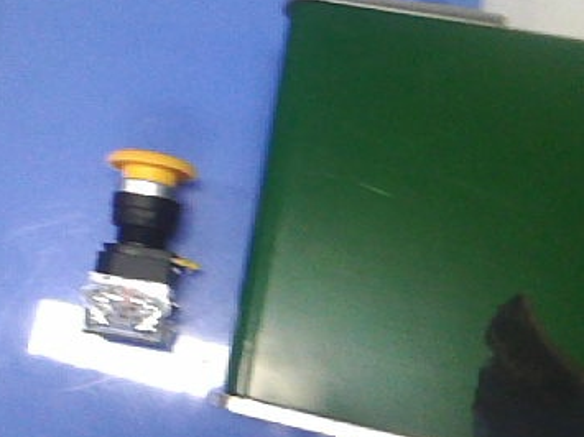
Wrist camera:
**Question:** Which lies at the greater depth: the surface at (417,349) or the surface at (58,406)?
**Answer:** For the surface at (417,349) versus the surface at (58,406), the deeper object is the surface at (58,406).

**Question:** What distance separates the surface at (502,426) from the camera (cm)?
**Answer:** From the viewpoint of this photo, the surface at (502,426) is 11.0cm away.

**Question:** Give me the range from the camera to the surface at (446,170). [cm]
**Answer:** In camera coordinates, the surface at (446,170) has a depth of 29.6cm.

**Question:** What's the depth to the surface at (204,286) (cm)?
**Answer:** The camera is separated from the surface at (204,286) by 34.7cm.

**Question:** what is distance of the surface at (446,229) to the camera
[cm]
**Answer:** Measured from the camera, the surface at (446,229) is 29.1cm away.

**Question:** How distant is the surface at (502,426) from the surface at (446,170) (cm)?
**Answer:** The distance from the surface at (446,170) to the surface at (502,426) is 19.3cm.

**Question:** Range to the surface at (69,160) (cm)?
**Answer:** The distance between the lens and the surface at (69,160) is 35.9cm.

